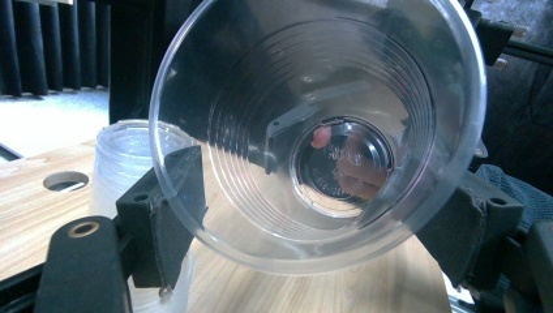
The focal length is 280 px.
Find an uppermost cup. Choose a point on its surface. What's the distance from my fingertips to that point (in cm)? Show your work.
Where the fingertips would meet: at (300, 175), depth ~ 11.4 cm
Uppermost cup: at (325, 90), depth ~ 12.4 cm
Ahead = object depth - fingertip depth = 12.4 - 11.4 = 1.0 cm
Right of the fingertips ~ 1.2 cm
Down from the fingertips ~ -3.6 cm
Straight-line distance = sqrt(ahead**2 + right**2 + down**2) = sqrt(1.0**2 + 1.2**2 + (-3.6)**2) = 3.9 cm
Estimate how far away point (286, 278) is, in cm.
32.7
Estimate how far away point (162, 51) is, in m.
1.324
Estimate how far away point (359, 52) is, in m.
0.100
